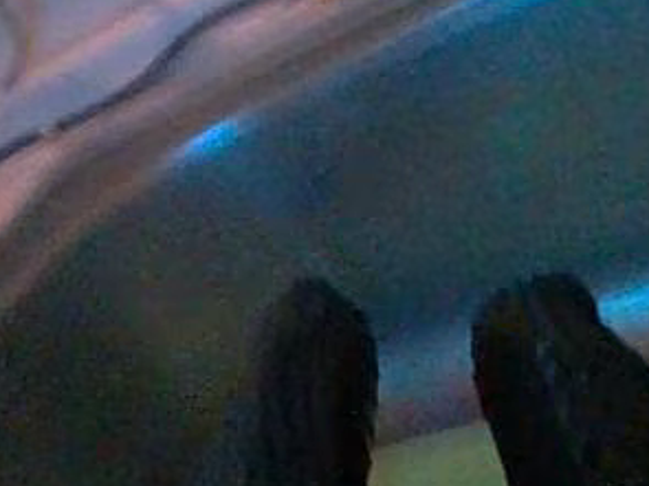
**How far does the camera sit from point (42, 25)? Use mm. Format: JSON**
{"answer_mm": 498}

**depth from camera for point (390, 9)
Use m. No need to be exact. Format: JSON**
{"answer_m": 0.37}

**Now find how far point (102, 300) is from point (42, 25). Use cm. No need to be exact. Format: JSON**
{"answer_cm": 19}

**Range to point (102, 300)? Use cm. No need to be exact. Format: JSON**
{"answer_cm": 39}

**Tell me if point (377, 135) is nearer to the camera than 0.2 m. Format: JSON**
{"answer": false}

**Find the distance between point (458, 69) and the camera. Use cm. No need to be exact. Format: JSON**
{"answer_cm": 35}

